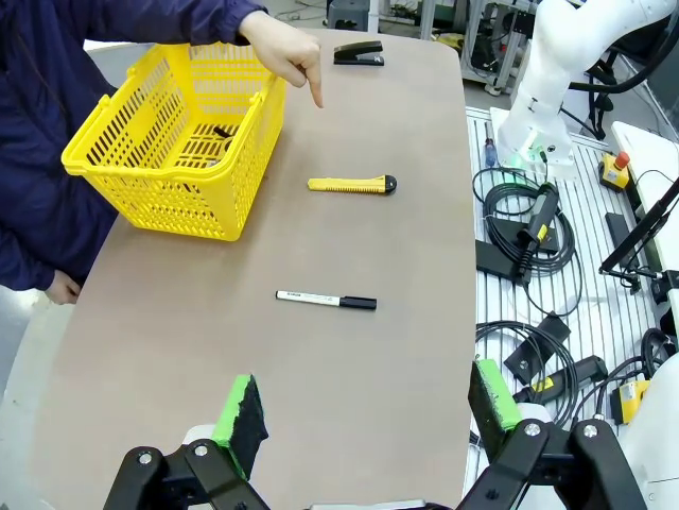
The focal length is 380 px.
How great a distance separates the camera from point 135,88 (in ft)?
1.655

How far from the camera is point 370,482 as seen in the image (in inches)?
16.07

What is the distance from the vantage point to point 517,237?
747 mm

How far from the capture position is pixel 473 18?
1726 mm

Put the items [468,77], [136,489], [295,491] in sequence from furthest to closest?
[468,77], [295,491], [136,489]

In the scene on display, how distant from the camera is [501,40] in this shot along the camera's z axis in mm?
2070

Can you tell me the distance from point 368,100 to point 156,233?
1.608ft

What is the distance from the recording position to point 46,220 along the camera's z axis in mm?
533

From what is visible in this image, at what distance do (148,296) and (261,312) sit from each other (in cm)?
17.6

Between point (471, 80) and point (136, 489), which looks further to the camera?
point (471, 80)

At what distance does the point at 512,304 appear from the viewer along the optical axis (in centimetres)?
69.7

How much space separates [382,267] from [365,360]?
14.1cm

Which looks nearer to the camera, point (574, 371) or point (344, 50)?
point (574, 371)

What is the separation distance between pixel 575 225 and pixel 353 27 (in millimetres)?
1741

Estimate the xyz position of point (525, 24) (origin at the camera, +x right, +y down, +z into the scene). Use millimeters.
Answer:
(1020, -1391, 1664)

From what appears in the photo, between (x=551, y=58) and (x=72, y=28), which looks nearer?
(x=72, y=28)

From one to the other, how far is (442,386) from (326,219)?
0.301 metres

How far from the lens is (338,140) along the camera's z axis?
673 mm

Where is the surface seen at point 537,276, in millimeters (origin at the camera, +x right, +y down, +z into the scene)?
(400, 8, 726)

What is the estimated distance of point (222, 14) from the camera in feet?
1.413

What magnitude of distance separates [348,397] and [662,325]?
0.766 m

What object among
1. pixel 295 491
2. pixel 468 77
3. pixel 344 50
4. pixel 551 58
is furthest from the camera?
pixel 468 77

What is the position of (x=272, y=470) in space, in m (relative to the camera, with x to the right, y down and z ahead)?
(-0.086, 0.235, 0.412)
